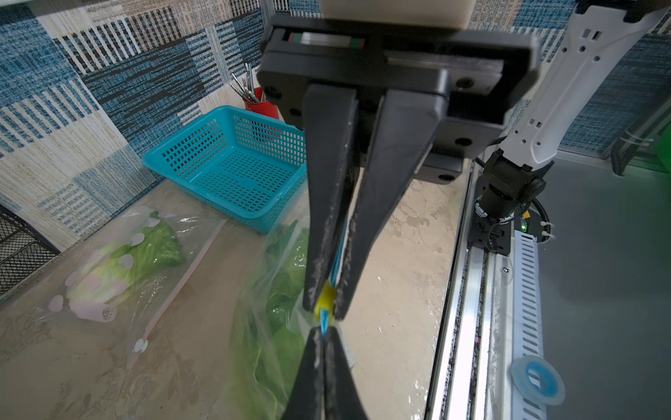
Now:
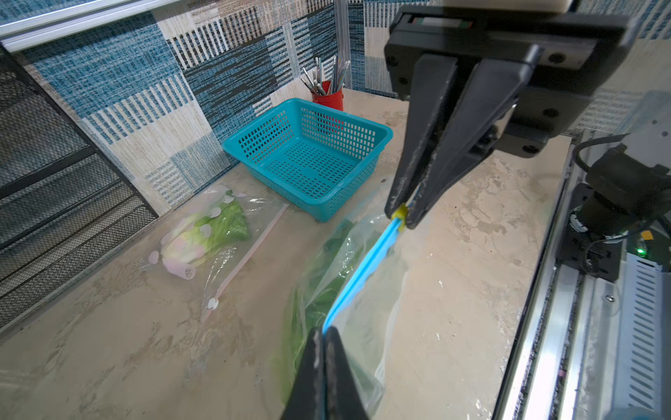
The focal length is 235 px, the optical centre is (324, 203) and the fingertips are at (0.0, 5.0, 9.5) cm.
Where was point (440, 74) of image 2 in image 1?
[338, 112]
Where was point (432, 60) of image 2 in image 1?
[323, 93]
